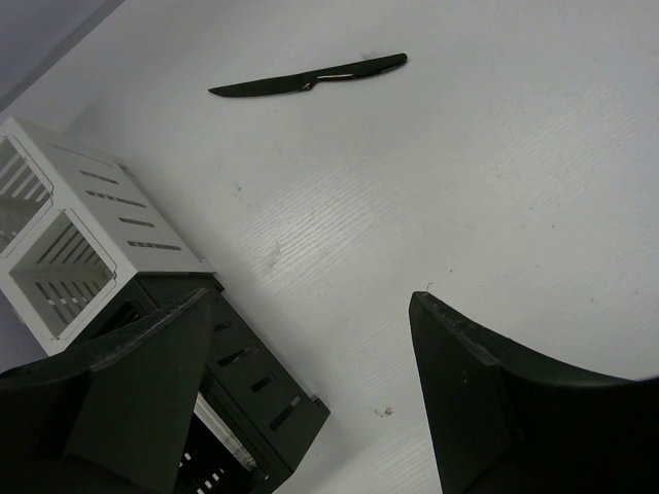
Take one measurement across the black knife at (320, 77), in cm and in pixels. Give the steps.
Real size ≈ 20.0 cm
Opposite edges: (222, 96), (406, 62)
Apparent size = √((406 − 222)² + (96 − 62)²) = 187 px
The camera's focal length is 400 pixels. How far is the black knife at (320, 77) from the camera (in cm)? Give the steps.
Distance = focal length × real size / apparent size = 400 × 20.0 / 187 = 42.8 cm
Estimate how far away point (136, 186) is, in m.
0.461
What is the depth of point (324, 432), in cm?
39.9
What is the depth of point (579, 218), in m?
0.362
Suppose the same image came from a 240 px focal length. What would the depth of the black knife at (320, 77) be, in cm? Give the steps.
Distance = focal length × real size / apparent size = 240 × 20.0 / 187 = 25.7 cm
